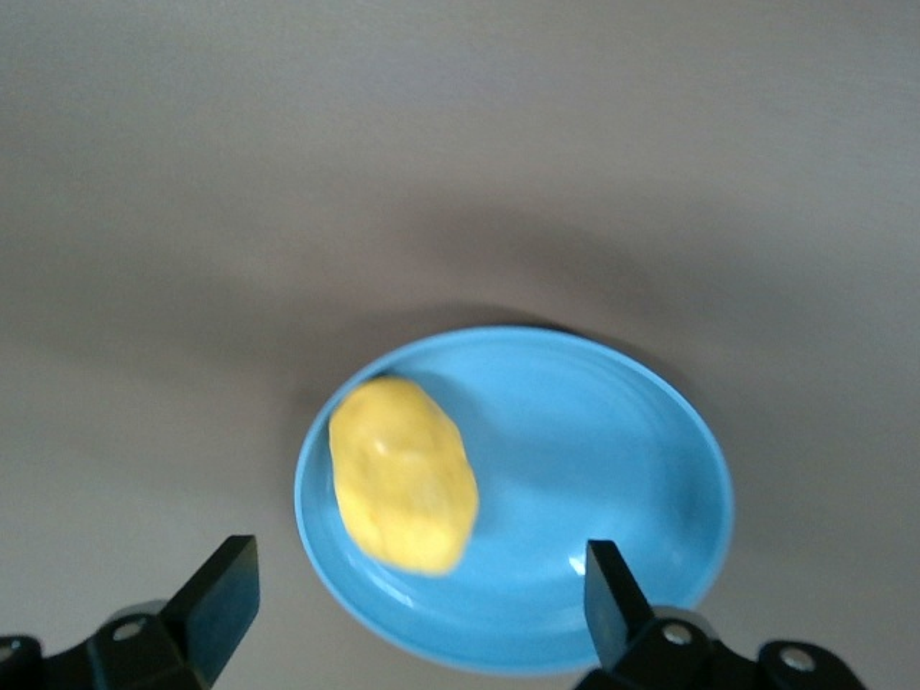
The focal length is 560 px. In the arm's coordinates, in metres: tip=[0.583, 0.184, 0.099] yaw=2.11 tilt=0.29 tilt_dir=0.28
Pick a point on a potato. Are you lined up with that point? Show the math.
Potato: pixel (404, 475)
Where the gripper would land: (447, 432)
Error right in the picture: about -0.015 m
Error up in the picture: about -0.012 m
Picture right, in the arm's axes = (cos(yaw), sin(yaw)) = (cos(2.11), sin(2.11)) = (-0.513, 0.858)
Picture up, in the arm's axes = (-sin(yaw), cos(yaw)) = (-0.858, -0.513)
Move = error right * picture right + error up * picture up = -0.015 * (-0.513, 0.858) + (-0.012) * (-0.858, -0.513) = (0.018, -0.007) m
New position = tip + move = (0.583, 0.184) + (0.018, -0.007) = (0.601, 0.177) m
Distance to move = sqrt(0.018^2 + (-0.007)^2) = 0.019 m
Lined up (within 0.02 m)? 0.019 < 0.02, so yes
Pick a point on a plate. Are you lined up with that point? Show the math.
Plate: pixel (604, 460)
Where the gripper would land: (447, 432)
Error right in the picture: about 0.070 m
Error up in the picture: about -0.030 m
Picture right, in the arm's axes = (cos(yaw), sin(yaw)) = (cos(2.11), sin(2.11)) = (-0.513, 0.858)
Picture up, in the arm's axes = (-sin(yaw), cos(yaw)) = (-0.858, -0.513)
Move = error right * picture right + error up * picture up = 0.070 * (-0.513, 0.858) + (-0.030) * (-0.858, -0.513) = (-0.010, 0.075) m
New position = tip + move = (0.583, 0.184) + (-0.010, 0.075) = (0.573, 0.259) m
Distance to move = sqrt((-0.010)^2 + 0.075^2) = 0.076 m
Lined up (within 0.02 m)? 0.076 >= 0.02, so no
